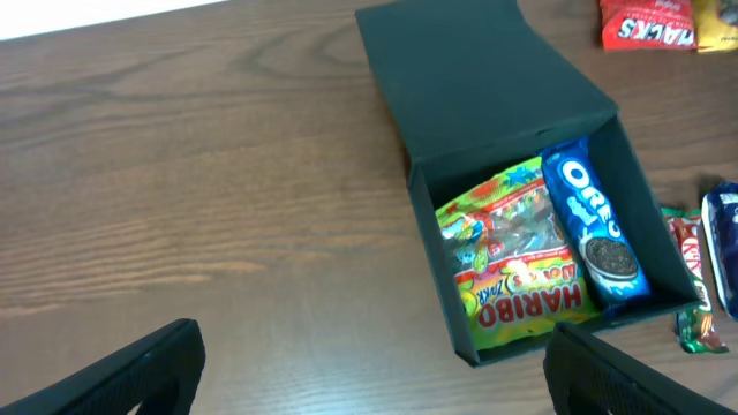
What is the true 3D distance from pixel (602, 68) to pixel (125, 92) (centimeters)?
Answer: Close to 58.0 cm.
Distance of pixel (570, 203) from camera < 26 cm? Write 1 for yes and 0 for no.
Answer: 0
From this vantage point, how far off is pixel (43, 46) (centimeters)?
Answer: Around 47.5 cm.
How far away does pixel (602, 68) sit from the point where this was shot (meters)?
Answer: Looks like 0.445 m.
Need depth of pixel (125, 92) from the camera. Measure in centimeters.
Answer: 45.5 cm from the camera.
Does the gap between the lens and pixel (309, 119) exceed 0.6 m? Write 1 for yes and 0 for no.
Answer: 0
